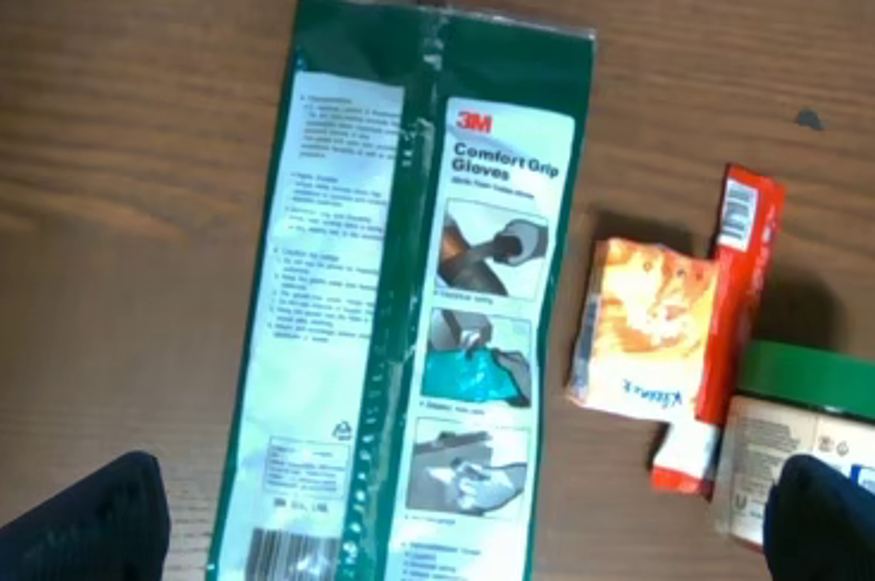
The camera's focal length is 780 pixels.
Question: Judging by the image, which way, down or up, should the green glove pack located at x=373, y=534 go to reach the jar?
Answer: Up

Question: As pictured, is the jar to the right or the left of the gripper fingers?
Answer: Right

Question: Determine whether the green glove pack must be displaced right or left in the image frame to align with the gripper.
Answer: Right

